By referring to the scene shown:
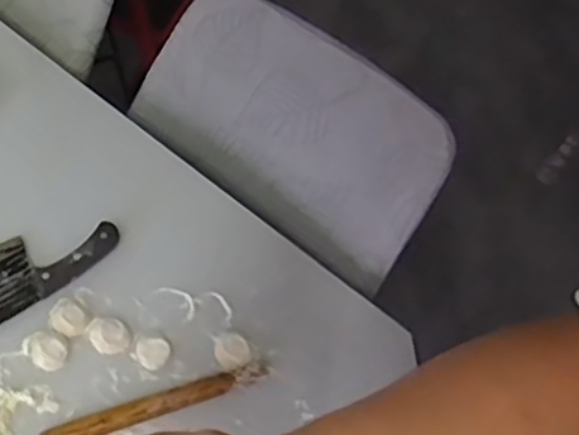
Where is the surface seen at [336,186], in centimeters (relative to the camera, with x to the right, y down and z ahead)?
(5.3, -4.1, 93.3)

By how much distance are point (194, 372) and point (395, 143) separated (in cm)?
35.1

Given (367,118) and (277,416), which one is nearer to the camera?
(277,416)

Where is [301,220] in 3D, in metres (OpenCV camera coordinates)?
(0.011, 0.001, 0.959)

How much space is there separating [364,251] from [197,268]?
205 mm

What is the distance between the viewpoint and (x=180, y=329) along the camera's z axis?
2.623ft

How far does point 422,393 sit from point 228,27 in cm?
65.7

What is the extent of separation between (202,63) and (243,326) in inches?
13.81

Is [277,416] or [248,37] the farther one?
[248,37]

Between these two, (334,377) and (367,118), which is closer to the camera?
(334,377)

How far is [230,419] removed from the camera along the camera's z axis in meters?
0.760

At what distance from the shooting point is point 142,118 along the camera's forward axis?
101.7 centimetres

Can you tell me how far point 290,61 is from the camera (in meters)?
0.922

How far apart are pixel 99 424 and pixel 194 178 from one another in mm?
321

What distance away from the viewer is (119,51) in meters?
1.624

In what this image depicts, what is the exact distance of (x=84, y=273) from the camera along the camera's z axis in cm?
79.0

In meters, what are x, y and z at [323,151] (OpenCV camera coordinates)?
(0.038, -0.085, 0.935)

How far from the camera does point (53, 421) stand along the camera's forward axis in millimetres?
710

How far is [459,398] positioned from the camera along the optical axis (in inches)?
15.23

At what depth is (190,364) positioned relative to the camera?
0.776 m
